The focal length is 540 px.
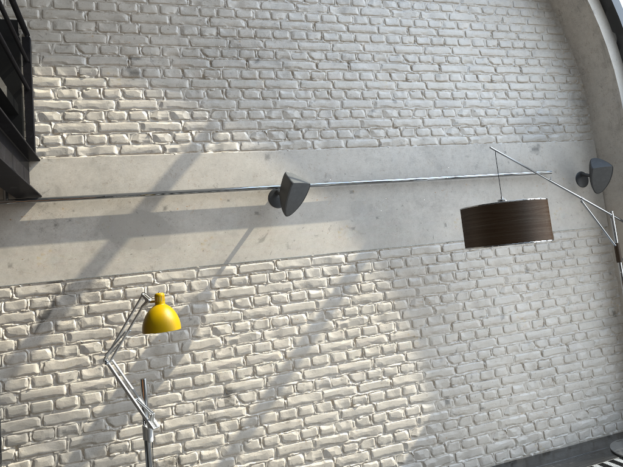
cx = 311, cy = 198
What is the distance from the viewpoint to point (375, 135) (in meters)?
4.18

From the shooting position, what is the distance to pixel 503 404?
4205 mm

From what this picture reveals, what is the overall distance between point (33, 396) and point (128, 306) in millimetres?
726

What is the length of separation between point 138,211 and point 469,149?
8.68 ft

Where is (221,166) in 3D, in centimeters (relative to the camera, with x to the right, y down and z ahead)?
(-63, -23, 376)

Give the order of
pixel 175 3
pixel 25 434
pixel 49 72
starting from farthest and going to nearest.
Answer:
pixel 175 3 → pixel 49 72 → pixel 25 434

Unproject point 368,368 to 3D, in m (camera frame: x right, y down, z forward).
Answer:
(0.42, 1.23, 3.90)

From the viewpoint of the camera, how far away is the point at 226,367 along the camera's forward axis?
3587mm

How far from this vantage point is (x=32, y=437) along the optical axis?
10.4 feet

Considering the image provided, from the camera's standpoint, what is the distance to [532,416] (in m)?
4.27

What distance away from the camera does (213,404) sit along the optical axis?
3528 millimetres

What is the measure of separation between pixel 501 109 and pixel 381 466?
2997mm

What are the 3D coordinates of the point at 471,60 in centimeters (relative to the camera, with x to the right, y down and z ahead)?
(136, -117, 457)

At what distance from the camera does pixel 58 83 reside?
350 centimetres

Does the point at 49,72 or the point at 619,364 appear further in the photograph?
the point at 619,364

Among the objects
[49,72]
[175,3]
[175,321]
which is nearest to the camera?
[175,321]

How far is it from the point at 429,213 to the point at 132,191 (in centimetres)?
223

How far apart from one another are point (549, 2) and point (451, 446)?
3.94m

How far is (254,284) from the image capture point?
3.72 meters

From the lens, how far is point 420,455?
3.93m

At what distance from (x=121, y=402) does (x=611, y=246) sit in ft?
13.7

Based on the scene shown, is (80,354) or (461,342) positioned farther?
(461,342)

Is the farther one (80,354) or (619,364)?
(619,364)
